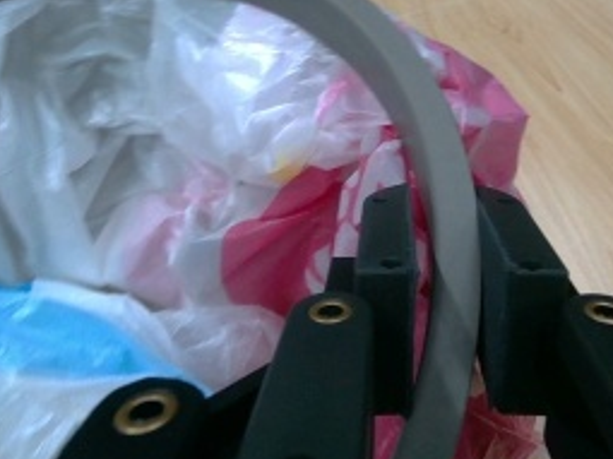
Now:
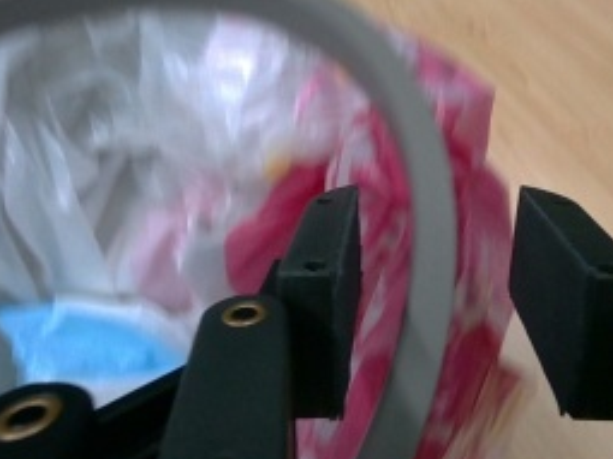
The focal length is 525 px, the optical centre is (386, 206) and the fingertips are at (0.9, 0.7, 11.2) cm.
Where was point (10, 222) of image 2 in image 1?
out of view
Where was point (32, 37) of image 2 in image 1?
out of view
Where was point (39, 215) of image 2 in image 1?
[27, 191]
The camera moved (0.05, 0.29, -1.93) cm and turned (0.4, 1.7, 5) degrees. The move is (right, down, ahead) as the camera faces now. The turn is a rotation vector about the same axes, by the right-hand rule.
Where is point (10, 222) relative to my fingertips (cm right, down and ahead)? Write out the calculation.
In image 1: out of view, so can't triangulate
Estimated depth ≈ 19.6 cm
Right of the camera ≈ -14.2 cm
Down from the camera ≈ 0.6 cm
From the fingertips = (right, down, depth) - fingertips = (-14.2, 0.6, 19.6) - (0.9, 0.7, 11.2) = (-15.1, -0.1, 8.4) cm
Between the fingers? no
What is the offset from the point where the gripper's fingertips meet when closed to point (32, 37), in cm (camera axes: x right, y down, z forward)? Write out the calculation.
In image 1: out of view, so can't triangulate
Estimated depth ≈ 18.4 cm
Right of the camera ≈ -12.6 cm
Down from the camera ≈ -6.0 cm
From the fingertips = (right, down, depth) - fingertips = (-12.6, -6.0, 18.4) - (0.9, 0.7, 11.2) = (-13.5, -6.7, 7.2) cm
Between the fingers? no
